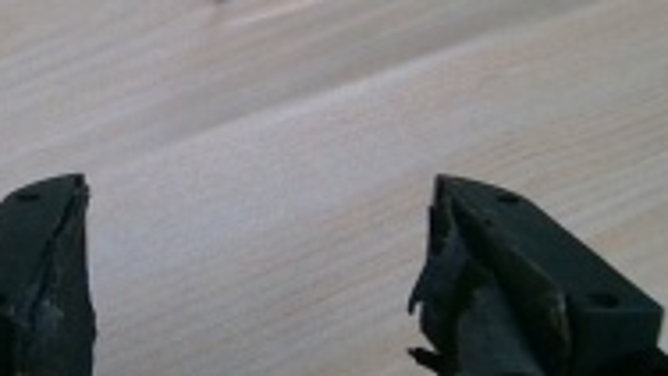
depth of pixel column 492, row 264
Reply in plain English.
Measured from the camera, pixel column 492, row 264 is 9.4cm away.
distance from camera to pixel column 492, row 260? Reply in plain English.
Pixel column 492, row 260 is at a depth of 9.4cm.
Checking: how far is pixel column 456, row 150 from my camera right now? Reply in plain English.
The distance between the lens and pixel column 456, row 150 is 19.3cm.
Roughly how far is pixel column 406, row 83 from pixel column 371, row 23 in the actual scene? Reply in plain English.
The estimated distance from pixel column 371, row 23 to pixel column 406, row 83 is 2.0cm.
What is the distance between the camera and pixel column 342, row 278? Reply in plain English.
The z-distance from the camera to pixel column 342, row 278 is 16.6cm.
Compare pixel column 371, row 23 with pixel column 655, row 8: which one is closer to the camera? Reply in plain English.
Measured from the camera, the closer of pixel column 371, row 23 and pixel column 655, row 8 is pixel column 371, row 23.
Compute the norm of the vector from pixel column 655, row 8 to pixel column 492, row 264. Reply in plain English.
The distance separating pixel column 655, row 8 and pixel column 492, row 264 is roughly 17.6cm.
